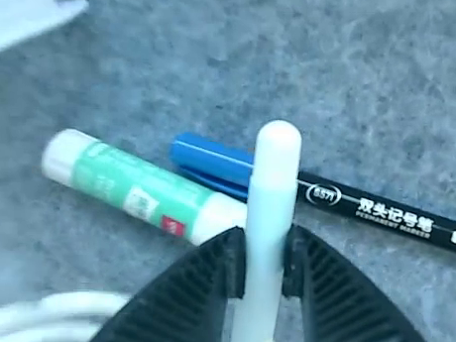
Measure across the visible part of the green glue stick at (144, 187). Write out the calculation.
Actual size ≈ 1.9 cm
Opposite edges: (132, 215), (154, 165)
Size in pixels = √((154 - 132)² + (215 - 165)²) = 55 px
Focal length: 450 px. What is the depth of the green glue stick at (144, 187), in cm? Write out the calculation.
Depth = focal length · actual size / size in pixels = 450 · 1.9 / 55 = 15.5 cm
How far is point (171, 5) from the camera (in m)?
0.159
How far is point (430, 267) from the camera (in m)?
0.151
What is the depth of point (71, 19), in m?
0.166
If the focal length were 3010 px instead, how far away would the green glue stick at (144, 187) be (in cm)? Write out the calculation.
Depth = focal length · actual size / size in pixels = 3010 · 1.9 / 55 = 104.0 cm
